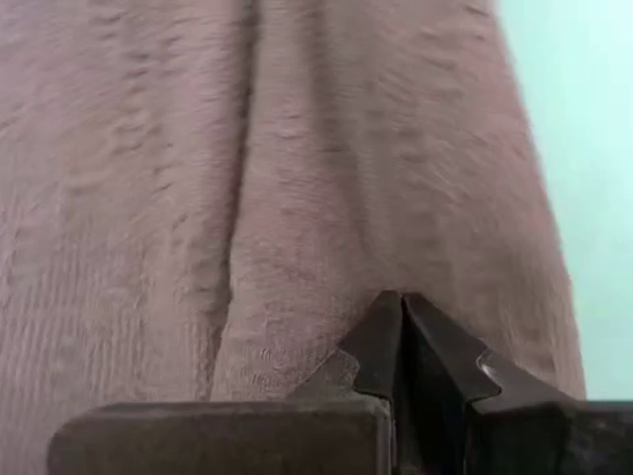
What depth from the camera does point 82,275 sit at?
0.13m

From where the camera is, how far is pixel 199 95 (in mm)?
132

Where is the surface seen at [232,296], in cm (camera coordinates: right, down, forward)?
(-2.3, 1.6, 12.2)

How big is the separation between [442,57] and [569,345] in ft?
0.30

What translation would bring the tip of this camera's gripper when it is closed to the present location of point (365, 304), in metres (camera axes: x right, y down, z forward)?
(-0.008, -0.002, 0.008)

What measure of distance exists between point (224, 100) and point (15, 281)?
78 millimetres

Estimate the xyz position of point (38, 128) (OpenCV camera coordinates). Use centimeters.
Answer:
(-8.2, -3.2, 13.6)

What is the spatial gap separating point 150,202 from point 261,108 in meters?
0.04

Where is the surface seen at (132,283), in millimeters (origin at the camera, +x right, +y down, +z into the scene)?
(-52, 13, 127)

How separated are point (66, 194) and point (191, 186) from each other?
1.45 inches

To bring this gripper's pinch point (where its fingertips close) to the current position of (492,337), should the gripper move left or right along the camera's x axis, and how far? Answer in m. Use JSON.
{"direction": "right", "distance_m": 0.025}

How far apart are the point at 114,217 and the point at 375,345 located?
3.60 inches

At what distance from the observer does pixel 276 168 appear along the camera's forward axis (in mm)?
128

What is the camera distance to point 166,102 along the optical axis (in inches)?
5.27

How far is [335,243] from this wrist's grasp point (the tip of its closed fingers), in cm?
2.8

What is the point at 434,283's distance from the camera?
0.378ft

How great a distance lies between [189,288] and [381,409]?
0.10m

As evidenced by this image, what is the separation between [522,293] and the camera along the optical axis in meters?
0.11

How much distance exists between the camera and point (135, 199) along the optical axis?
13.1cm

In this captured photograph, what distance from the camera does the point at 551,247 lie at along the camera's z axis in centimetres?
11.6

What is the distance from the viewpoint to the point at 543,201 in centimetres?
11.9

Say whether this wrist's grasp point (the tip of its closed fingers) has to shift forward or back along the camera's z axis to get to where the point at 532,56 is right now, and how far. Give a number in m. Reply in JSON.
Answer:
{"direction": "forward", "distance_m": 0.035}
